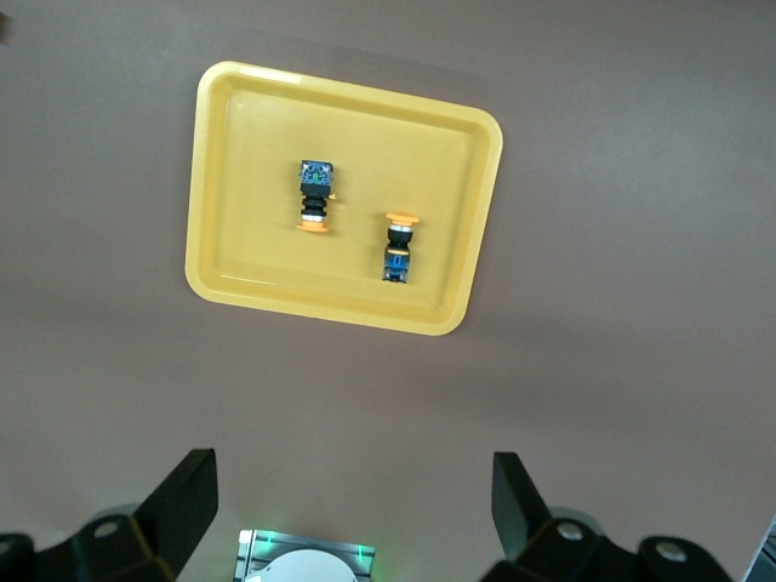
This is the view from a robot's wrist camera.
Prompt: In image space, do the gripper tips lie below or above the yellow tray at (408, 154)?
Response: Below

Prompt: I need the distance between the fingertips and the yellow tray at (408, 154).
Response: Around 44.0 centimetres

